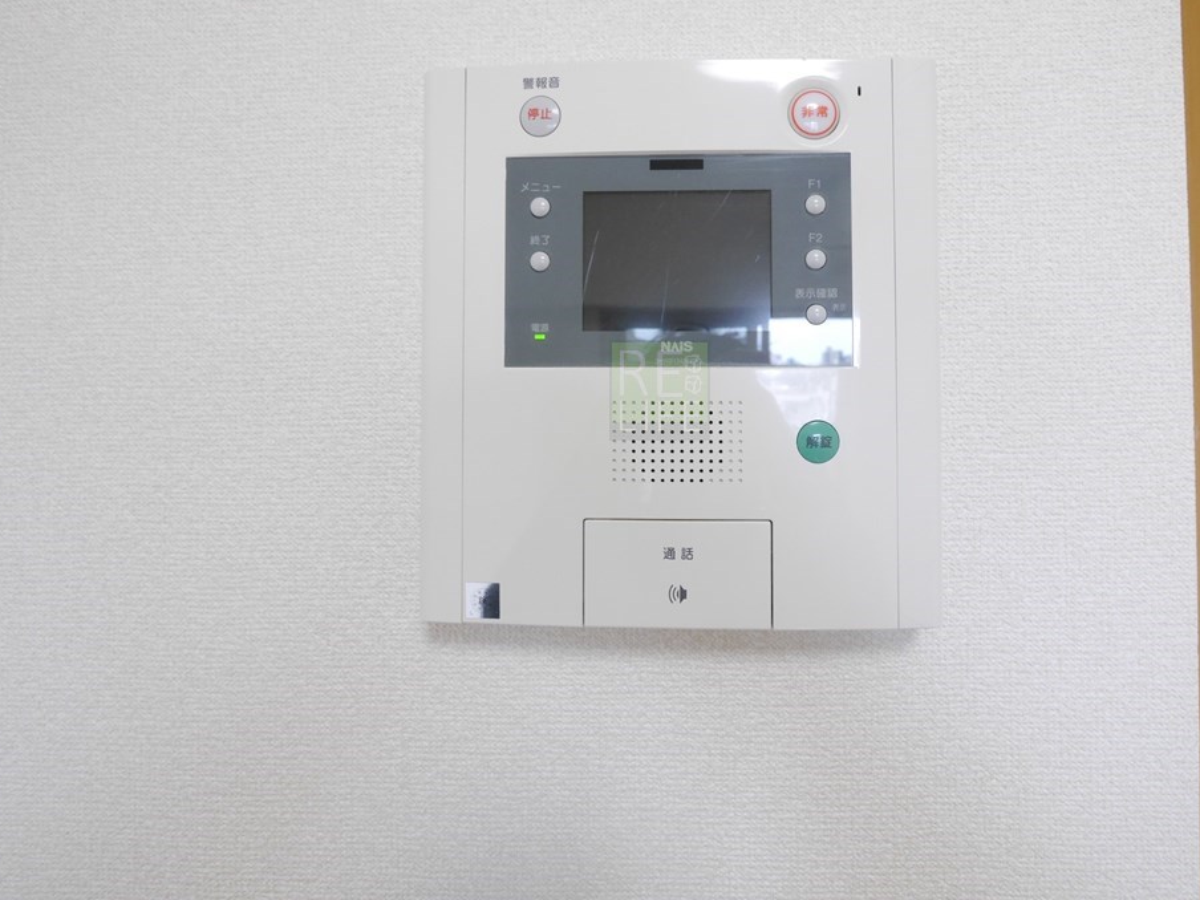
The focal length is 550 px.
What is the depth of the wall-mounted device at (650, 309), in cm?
22.4
